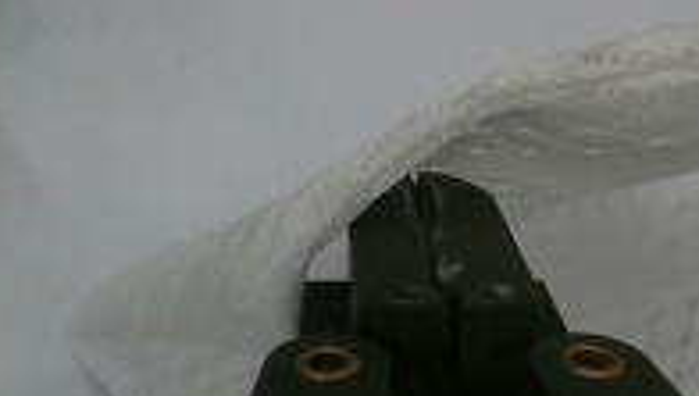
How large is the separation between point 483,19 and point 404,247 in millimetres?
147

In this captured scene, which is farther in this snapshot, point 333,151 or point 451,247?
point 333,151

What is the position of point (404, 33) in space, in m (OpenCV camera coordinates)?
(0.016, -0.048, 0.226)

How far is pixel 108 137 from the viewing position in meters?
0.229

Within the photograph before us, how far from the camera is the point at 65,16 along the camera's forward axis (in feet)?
0.850

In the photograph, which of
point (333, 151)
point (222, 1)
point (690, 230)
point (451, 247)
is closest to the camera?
point (451, 247)

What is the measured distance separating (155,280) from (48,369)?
0.112 ft

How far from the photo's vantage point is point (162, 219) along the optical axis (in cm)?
21.1

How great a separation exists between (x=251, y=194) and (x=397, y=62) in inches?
2.21

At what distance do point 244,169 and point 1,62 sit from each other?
0.327 feet

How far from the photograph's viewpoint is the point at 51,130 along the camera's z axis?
0.769 feet

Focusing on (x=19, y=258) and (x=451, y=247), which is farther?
(x=19, y=258)

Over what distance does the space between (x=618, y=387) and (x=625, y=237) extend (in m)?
0.118

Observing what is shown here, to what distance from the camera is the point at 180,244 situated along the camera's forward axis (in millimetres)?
203

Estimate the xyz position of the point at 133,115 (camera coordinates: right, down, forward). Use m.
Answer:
(-0.063, -0.024, 0.231)

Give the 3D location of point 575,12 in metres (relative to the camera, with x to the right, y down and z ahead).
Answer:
(0.064, -0.052, 0.219)

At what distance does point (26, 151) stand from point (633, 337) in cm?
17.6

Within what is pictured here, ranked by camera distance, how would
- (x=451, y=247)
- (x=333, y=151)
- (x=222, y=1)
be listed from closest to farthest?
1. (x=451, y=247)
2. (x=333, y=151)
3. (x=222, y=1)

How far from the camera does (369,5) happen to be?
0.769 ft

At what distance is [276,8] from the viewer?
0.241 m

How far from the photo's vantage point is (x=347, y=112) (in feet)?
0.709

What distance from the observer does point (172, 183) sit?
0.216 metres
